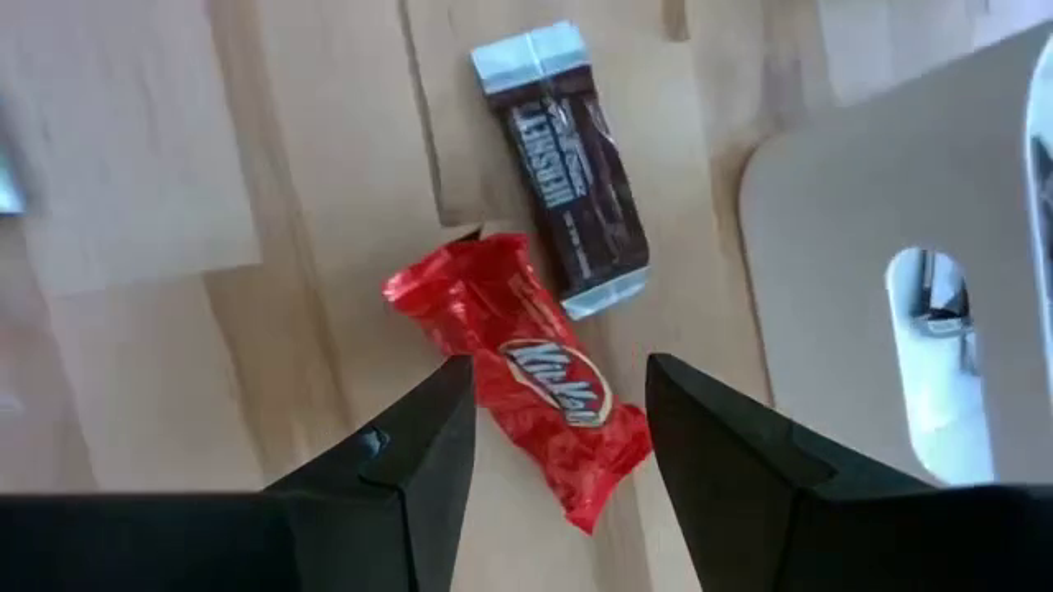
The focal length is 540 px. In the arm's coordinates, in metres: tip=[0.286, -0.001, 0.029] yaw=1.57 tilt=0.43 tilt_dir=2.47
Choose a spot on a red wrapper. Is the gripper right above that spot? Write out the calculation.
Red wrapper: at (473, 295)
Where the gripper would land: (547, 368)
Gap right in the picture: about -0.018 m
Gap up in the picture: about 0.017 m
Picture right, in the arm's axes = (cos(yaw), sin(yaw)) = (cos(1.57), sin(1.57)) = (0.001, 1.000)
Picture up, in the arm's axes = (-sin(yaw), cos(yaw)) = (-1.000, 0.001)
Move = gap right * picture right + gap up * picture up = -0.018 * (0.001, 1.000) + 0.017 * (-1.000, 0.001) = (-0.017, -0.018) m
Target = tip + move = (0.286, -0.001) + (-0.017, -0.018) = (0.269, -0.019) m
Length of the move = sqrt((-0.017)^2 + (-0.018)^2) = 0.025 m
Lined up (within 0.02 m)? 0.025 >= 0.02, so no
